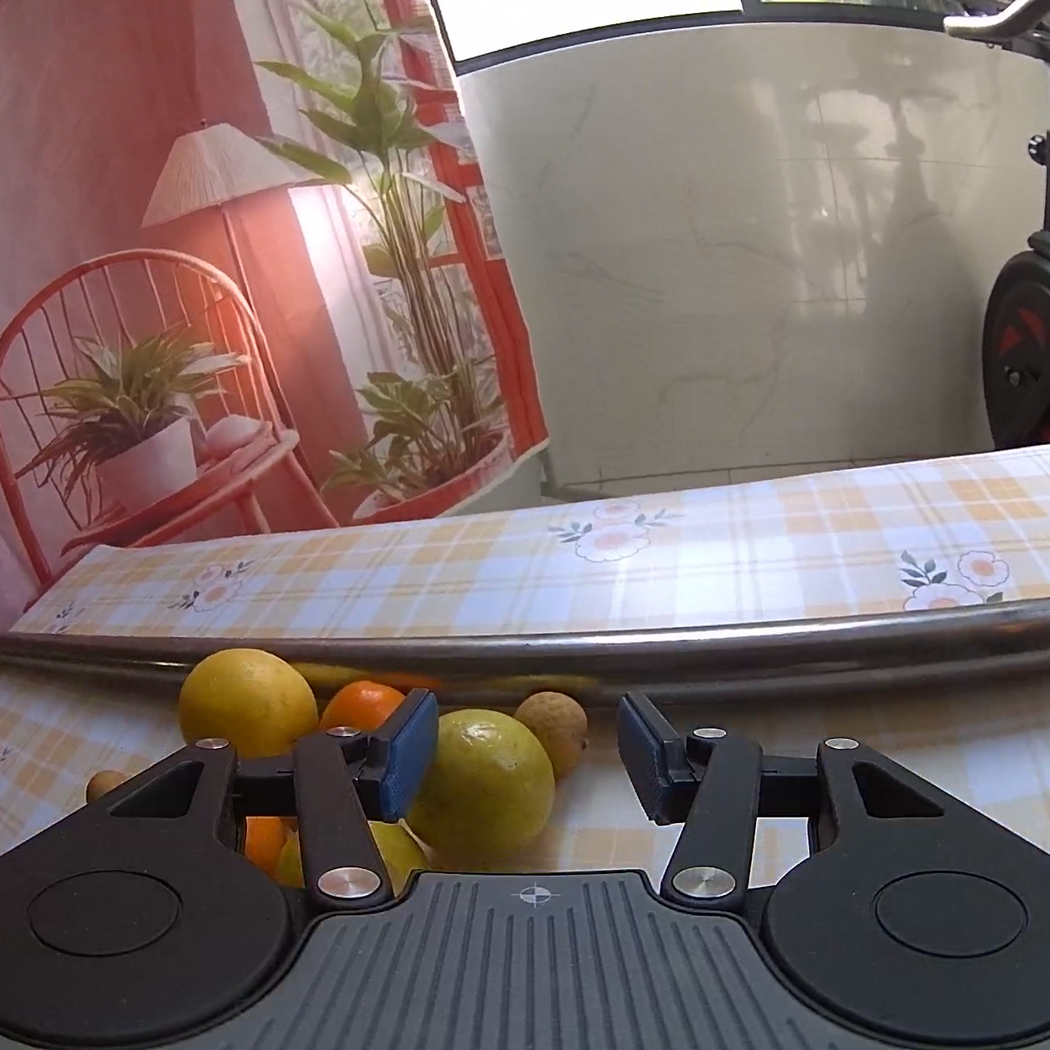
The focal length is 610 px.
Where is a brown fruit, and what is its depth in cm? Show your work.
Position in the image: (553, 716)
Edges: (536, 694), (580, 759)
Apparent size = sqrt((580 - 536)**2 + (759 - 694)**2) = 78 px
Real size ~ 2.6 cm
Distance = focal length * real size / apparent size = 610 * 2.6 / 78 = 20.3 cm
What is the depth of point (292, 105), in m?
0.63
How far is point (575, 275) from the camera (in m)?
1.11
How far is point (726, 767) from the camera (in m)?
0.08
